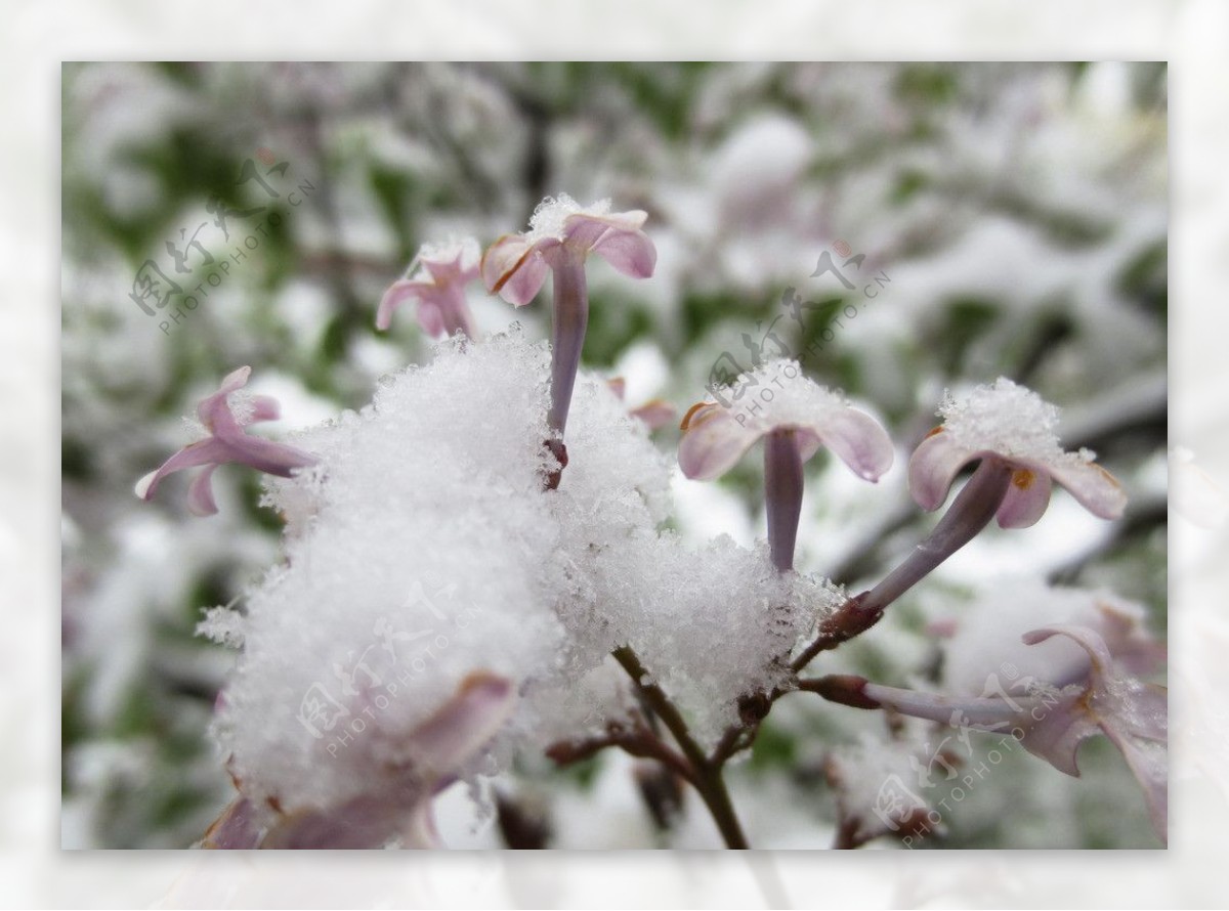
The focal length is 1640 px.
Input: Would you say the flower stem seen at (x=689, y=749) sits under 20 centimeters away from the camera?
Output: Yes
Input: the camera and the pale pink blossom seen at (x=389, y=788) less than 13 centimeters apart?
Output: Yes
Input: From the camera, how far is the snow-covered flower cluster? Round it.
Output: Approx. 10 centimeters
